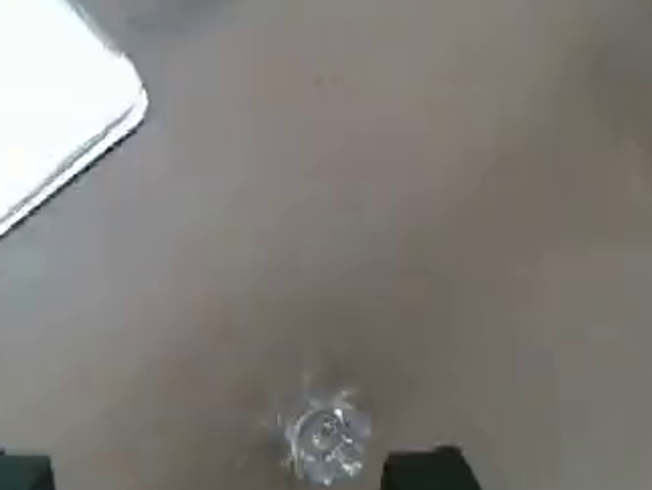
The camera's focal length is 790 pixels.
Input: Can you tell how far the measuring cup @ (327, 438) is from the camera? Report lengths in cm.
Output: 54.6 cm
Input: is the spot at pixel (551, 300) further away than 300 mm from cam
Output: yes
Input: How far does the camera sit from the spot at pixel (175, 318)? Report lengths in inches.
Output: 20.3 in
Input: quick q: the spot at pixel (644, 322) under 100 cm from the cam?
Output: yes
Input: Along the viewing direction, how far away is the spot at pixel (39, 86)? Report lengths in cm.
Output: 46.4 cm
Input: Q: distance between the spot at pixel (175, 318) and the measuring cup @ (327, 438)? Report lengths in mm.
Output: 134 mm
